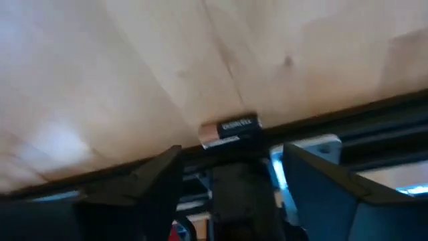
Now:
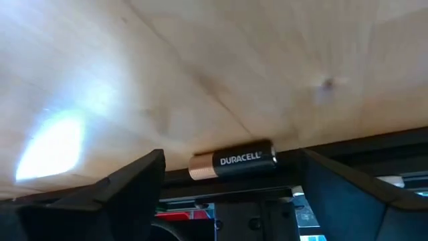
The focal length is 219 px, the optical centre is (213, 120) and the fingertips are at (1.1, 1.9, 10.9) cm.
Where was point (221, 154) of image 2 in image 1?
[222, 124]
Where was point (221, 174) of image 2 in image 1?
[223, 143]
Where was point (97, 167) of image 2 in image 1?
[119, 141]
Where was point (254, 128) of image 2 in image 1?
[247, 100]
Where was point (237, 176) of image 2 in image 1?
[233, 144]
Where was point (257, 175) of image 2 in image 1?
[247, 143]
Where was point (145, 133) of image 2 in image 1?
[175, 97]
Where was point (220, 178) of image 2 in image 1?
[222, 146]
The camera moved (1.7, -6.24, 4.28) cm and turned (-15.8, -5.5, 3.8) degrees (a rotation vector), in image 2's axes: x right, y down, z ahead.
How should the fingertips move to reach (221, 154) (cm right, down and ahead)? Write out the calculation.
Same point in image 1: (222, 124)
Lens distortion: small
Corrected for the turn = (222, 124) rotated by (15.8, 5.5, -3.8) degrees = (242, 61)
Parallax in y = 61 - 154 = -93 px
Pixels from centre = 61 - 120 = -59 px
Depth = (focal length * move down - pixels from centre * move ahead) / parallax = (219 * (-6.24) - (-59) * 4.28) / (-93) = (-1366.56 - (-252.52)) / (-93) = -1114.04 / (-93) = 12.0 cm
Right of the camera = (x - centre x) * depth / focal length = (221 - 213) * 12.0 / 219 = 0.4 cm
Down from the camera = (y - centre y) * depth / focal length = (154 - 120) * 12.0 / 219 = 1.9 cm
Offset = (right, down, depth) - fingertips = (0.4, 1.9, 12.0) - (1.1, 1.9, 10.9) = (-0.7, 0.0, 1.1) cm
Is that point where the fingertips would close? maybe
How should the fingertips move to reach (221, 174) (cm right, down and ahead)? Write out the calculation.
Same point in image 1: (223, 143)
Lens distortion: small
Corrected for the turn = (223, 143) rotated by (15.8, 5.5, -3.8) degrees = (244, 81)
Parallax in y = 81 - 174 = -93 px
Pixels from centre = 81 - 120 = -39 px
Depth = (focal length * move down - pixels from centre * move ahead) / parallax = (219 * (-6.24) - (-39) * 4.28) / (-93) = (-1366.56 - (-166.92)) / (-93) = -1199.64 / (-93) = 12.9 cm
Right of the camera = (x - centre x) * depth / focal length = (221 - 213) * 12.9 / 219 = 0.5 cm
Down from the camera = (y - centre y) * depth / focal length = (174 - 120) * 12.9 / 219 = 3.2 cm
Offset = (right, down, depth) - fingertips = (0.5, 3.2, 12.9) - (1.1, 1.9, 10.9) = (-0.6, 1.3, 2.0) cm
Is that point where the fingertips would close? no
